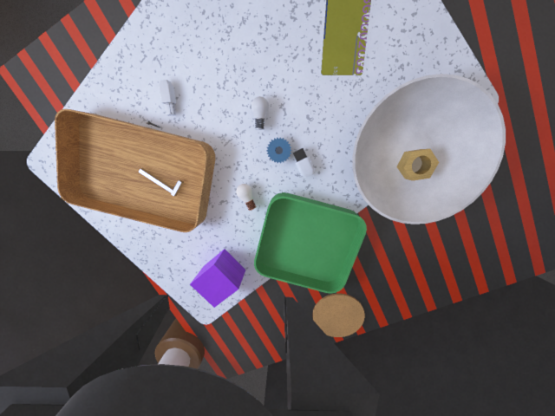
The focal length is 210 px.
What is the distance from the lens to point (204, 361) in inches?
58.02

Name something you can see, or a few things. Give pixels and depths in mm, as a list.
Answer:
- gear (274, 146): 294 mm
- plug (303, 163): 293 mm
- bulb (246, 195): 305 mm
- hex key (162, 184): 319 mm
- tray (309, 243): 339 mm
- block (218, 278): 308 mm

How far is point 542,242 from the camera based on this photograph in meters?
0.32

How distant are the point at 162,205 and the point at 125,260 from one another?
0.46m

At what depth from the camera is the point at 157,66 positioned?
287mm

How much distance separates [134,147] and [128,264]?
49.9 centimetres

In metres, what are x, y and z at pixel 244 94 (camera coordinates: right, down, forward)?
(-0.046, -0.157, 0.290)

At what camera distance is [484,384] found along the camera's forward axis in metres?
0.39

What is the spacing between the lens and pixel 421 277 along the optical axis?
0.35 meters

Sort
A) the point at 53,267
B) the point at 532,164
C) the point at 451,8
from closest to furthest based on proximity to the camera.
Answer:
1. the point at 451,8
2. the point at 532,164
3. the point at 53,267

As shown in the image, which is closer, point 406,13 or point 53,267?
point 406,13

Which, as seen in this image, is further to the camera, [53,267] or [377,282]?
[53,267]

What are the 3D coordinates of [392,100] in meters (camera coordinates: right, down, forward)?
(0.138, -0.129, 0.253)

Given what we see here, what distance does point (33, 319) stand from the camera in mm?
419

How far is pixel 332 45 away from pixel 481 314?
66.1 centimetres

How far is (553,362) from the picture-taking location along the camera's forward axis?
1.234 ft

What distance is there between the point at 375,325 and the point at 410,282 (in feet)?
0.33

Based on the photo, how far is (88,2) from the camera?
0.27 metres
